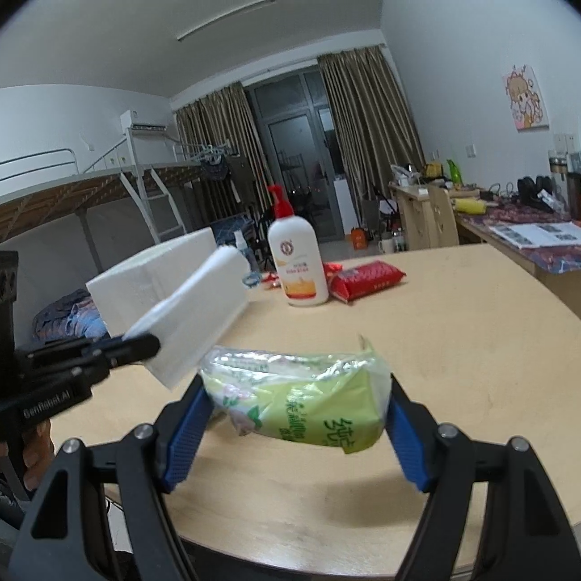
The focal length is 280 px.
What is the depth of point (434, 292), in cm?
38.6
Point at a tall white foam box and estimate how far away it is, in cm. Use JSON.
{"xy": [159, 260], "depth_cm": 32.5}
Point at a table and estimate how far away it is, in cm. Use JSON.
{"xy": [473, 334], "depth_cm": 27.2}
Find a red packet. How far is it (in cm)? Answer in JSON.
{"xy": [364, 279], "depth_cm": 42.0}
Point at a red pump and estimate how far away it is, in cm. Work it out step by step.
Pixel: (296, 263)
Edge pixels: (277, 185), (310, 306)
Apparent span = sqrt((310 - 277)^2 + (306 - 185)^2) = 125 px
True span ≈ 19.7 cm
Depth = focal length * true span / apparent span = 280 * 19.7 / 125 = 44.1 cm
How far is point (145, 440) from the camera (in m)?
0.07
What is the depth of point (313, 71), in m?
2.83
